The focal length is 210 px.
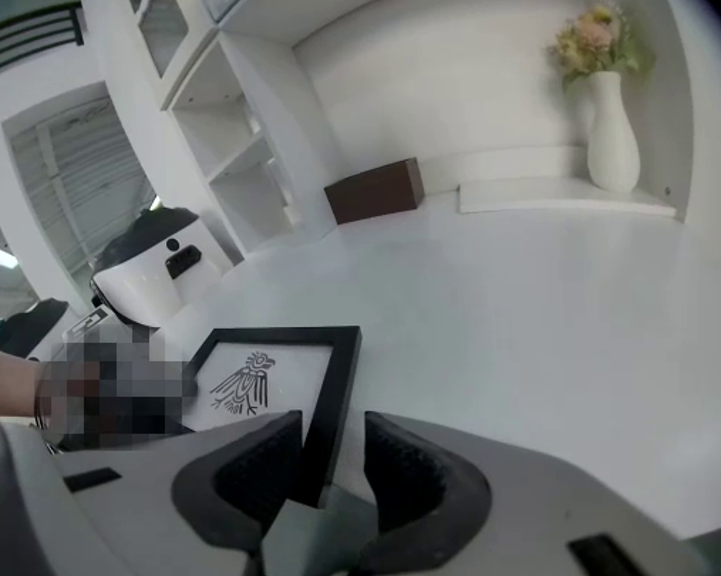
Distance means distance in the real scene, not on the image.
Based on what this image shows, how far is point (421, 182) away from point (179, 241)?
874mm

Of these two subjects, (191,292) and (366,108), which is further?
(191,292)

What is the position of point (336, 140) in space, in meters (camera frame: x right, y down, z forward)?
(-0.057, -0.414, 0.541)

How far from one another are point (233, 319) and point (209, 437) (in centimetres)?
26.2

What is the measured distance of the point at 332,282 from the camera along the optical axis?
28.2 cm

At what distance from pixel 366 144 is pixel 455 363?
582mm

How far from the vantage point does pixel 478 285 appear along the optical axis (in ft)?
0.63

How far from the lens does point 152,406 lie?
0.325 feet

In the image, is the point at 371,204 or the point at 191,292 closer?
the point at 371,204

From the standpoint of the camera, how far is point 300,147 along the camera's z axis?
42.5cm

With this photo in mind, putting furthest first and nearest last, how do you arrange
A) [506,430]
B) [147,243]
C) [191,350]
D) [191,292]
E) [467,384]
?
[191,292] → [147,243] → [191,350] → [467,384] → [506,430]

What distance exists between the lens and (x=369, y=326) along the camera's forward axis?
0.19m

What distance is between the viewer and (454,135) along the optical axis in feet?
1.44

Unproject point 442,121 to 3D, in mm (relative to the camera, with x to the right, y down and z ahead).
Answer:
(198, -385, 430)

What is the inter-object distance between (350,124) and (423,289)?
20.89 inches

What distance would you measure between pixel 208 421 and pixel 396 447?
5.00 inches

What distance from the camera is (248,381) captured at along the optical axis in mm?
127

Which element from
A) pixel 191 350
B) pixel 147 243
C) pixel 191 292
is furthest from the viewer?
pixel 191 292

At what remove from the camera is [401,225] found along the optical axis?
15.26 inches

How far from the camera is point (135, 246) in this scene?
20.49 inches

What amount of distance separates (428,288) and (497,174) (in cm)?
43.0

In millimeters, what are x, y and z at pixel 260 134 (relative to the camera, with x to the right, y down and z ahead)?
(-187, -311, 354)

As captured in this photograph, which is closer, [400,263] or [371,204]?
[400,263]
